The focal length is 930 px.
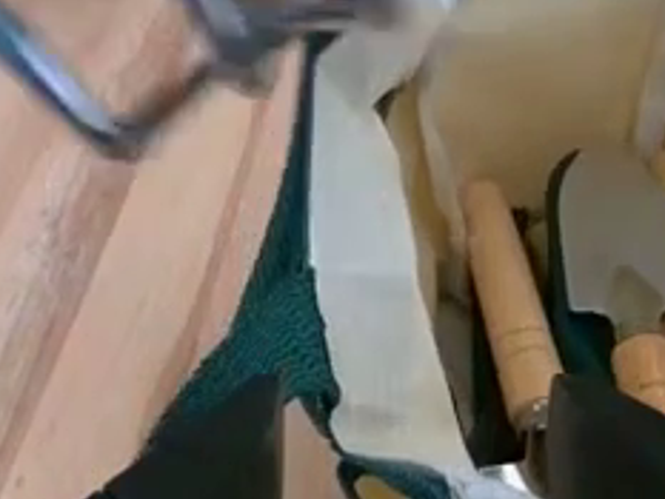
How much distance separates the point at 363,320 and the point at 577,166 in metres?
0.159

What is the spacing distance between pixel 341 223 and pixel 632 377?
0.111 metres

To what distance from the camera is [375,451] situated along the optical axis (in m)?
0.137

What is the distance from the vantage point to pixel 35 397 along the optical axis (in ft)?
1.010

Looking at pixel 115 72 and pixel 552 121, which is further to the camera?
pixel 115 72

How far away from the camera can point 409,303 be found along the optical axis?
15.8cm

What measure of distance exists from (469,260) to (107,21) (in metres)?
0.263

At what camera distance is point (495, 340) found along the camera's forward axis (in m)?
0.259

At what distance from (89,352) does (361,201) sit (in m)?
0.179

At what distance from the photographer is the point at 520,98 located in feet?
0.911

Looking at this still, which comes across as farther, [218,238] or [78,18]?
[78,18]

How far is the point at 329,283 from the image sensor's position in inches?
6.08

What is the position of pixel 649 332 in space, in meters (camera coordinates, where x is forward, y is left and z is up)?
(0.242, -0.082, -0.022)

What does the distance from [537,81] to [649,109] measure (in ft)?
0.121

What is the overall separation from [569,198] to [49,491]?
0.598 ft

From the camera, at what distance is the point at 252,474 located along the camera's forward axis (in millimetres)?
82

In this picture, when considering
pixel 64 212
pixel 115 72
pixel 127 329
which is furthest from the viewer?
pixel 115 72

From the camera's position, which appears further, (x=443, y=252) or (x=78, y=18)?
(x=78, y=18)

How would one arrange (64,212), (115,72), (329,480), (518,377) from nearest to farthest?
(518,377) → (329,480) → (64,212) → (115,72)

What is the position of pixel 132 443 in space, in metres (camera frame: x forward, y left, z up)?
(0.292, 0.063, -0.061)

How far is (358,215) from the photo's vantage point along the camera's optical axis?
167 millimetres

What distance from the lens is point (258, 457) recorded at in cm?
8.5

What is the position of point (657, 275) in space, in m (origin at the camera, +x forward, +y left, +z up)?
(0.257, -0.090, -0.007)
